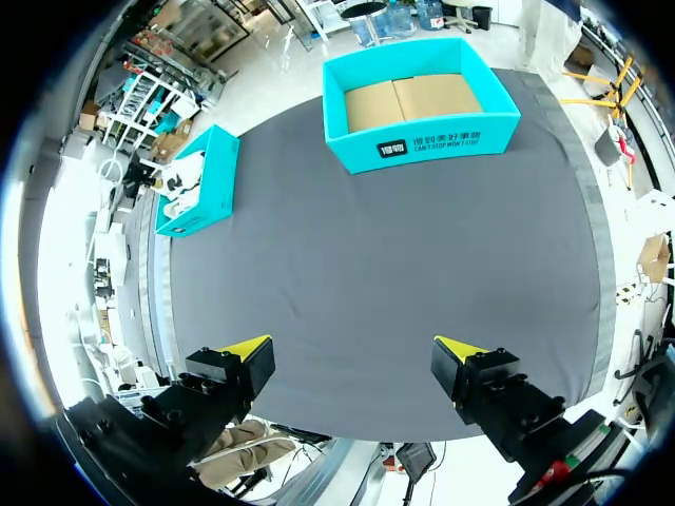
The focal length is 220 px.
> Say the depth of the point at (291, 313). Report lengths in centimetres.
Approximately 51.2 centimetres.
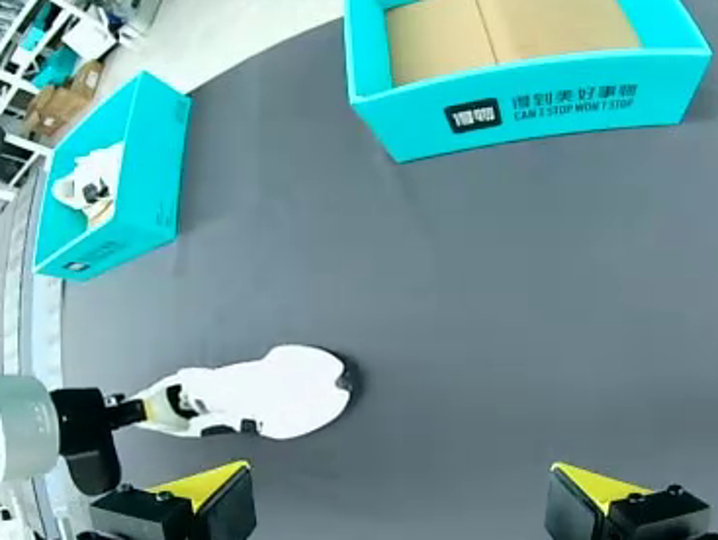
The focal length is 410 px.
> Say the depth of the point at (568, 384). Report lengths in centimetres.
Approximately 37.7 centimetres.
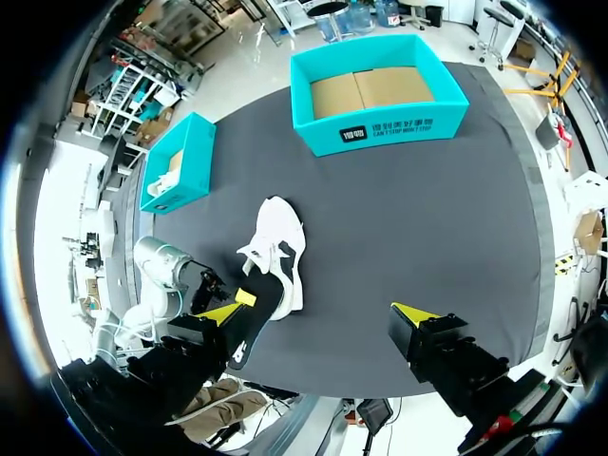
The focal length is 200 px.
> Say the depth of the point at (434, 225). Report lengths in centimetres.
Approximately 39.0 centimetres.
